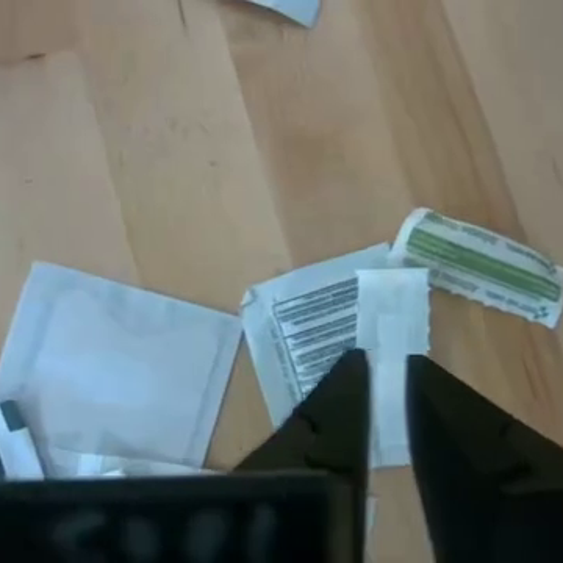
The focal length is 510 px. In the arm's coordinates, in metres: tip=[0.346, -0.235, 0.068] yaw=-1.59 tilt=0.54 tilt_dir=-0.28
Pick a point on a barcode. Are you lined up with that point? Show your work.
Barcode: at (335, 337)
Going straight down, the gripper lands at: (354, 374)
Gap right in the picture: about -0.006 m
Gap up in the picture: about 0.012 m
Picture right, in the arm's axes = (cos(yaw), sin(yaw)) = (cos(-1.59), sin(-1.59)) = (-0.019, -1.000)
Picture up, in the arm's axes = (-sin(yaw), cos(yaw)) = (1.000, -0.019)
Move = gap right * picture right + gap up * picture up = -0.006 * (-0.019, -1.000) + 0.012 * (1.000, -0.019) = (0.012, 0.006) m
Goal = tip + move = (0.346, -0.235) + (0.012, 0.006) = (0.358, -0.229) m
Distance to move = sqrt(0.012^2 + 0.006^2) = 0.013 m
Lined up (within 0.02 m)? 0.013 < 0.02, so yes
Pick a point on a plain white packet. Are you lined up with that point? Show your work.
Plain white packet: at (116, 368)
Going straight down, the gripper lands at: (354, 374)
Gap right in the picture: about -0.072 m
Gap up in the picture: about 0.003 m
Picture right, in the arm's axes = (cos(yaw), sin(yaw)) = (cos(-1.59), sin(-1.59)) = (-0.019, -1.000)
Picture up, in the arm's axes = (-sin(yaw), cos(yaw)) = (1.000, -0.019)
Move = gap right * picture right + gap up * picture up = -0.072 * (-0.019, -1.000) + 0.003 * (1.000, -0.019) = (0.004, 0.072) m
Goal = tip + move = (0.346, -0.235) + (0.004, 0.072) = (0.350, -0.163) m
Distance to move = sqrt(0.004^2 + 0.072^2) = 0.072 m
Lined up (within 0.02 m)? 0.072 >= 0.02, so no
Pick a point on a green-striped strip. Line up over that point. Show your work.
Green-striped strip: at (480, 268)
Going straight down, the gripper lands at: (354, 374)
Gap right in the picture: about 0.041 m
Gap up in the picture: about 0.035 m
Picture right, in the arm's axes = (cos(yaw), sin(yaw)) = (cos(-1.59), sin(-1.59)) = (-0.019, -1.000)
Picture up, in the arm's axes = (-sin(yaw), cos(yaw)) = (1.000, -0.019)
Move = gap right * picture right + gap up * picture up = 0.041 * (-0.019, -1.000) + 0.035 * (1.000, -0.019) = (0.034, -0.042) m
Goal = tip + move = (0.346, -0.235) + (0.034, -0.042) = (0.380, -0.277) m
Distance to move = sqrt(0.034^2 + (-0.042)^2) = 0.054 m
Lined up before moving (within 0.02 m)? 0.054 >= 0.02, so no
